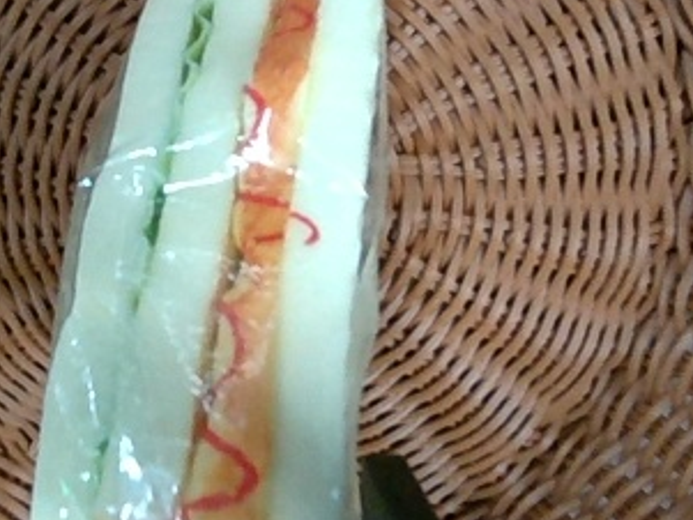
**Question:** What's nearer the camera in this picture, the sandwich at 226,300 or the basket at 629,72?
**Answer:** The sandwich.

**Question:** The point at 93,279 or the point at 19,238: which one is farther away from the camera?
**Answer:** I think the point at 19,238.

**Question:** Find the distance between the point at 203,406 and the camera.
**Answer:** The camera is 0.150 meters from the point at 203,406.

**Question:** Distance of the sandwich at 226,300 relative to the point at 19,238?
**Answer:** Best guess: 0.111 meters.

